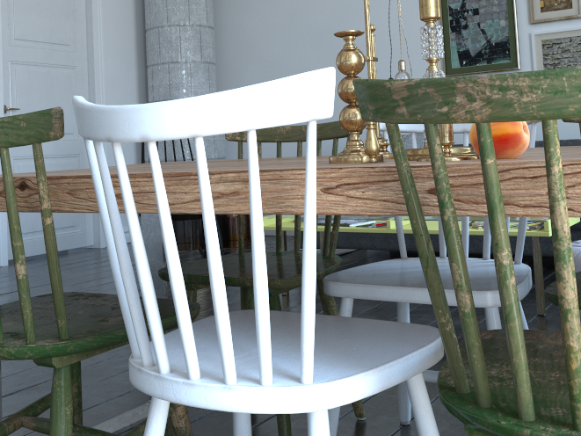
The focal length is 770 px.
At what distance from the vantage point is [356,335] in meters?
1.29

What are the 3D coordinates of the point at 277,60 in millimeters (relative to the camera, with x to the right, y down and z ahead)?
(-110, -1347, 6534)

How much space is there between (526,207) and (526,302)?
2881mm

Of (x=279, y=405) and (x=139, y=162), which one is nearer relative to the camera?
(x=279, y=405)

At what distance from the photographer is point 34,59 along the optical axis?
18.9 feet

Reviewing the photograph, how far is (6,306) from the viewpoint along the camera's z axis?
1635 millimetres

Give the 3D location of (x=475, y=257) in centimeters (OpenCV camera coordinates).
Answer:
(117, 24, 507)

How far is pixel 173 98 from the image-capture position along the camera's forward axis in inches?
252

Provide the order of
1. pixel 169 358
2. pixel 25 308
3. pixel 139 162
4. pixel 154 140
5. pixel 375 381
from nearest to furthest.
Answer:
1. pixel 154 140
2. pixel 375 381
3. pixel 169 358
4. pixel 25 308
5. pixel 139 162

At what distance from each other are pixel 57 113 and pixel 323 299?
112 centimetres

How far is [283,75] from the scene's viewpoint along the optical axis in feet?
21.4

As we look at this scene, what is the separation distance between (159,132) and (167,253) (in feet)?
0.54

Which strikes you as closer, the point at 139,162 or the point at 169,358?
the point at 169,358

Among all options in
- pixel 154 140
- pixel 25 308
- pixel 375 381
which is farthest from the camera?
pixel 25 308

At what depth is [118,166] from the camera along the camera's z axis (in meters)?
1.04

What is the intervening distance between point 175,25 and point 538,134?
3006mm

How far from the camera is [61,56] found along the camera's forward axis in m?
5.99

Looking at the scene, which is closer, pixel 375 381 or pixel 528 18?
pixel 375 381

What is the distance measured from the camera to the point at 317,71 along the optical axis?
94 centimetres

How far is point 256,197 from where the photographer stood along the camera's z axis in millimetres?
973

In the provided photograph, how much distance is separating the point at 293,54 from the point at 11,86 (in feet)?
7.57

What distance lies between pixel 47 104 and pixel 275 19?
205 centimetres

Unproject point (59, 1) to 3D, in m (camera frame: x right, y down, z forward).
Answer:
(-1.85, -1.72, 5.95)
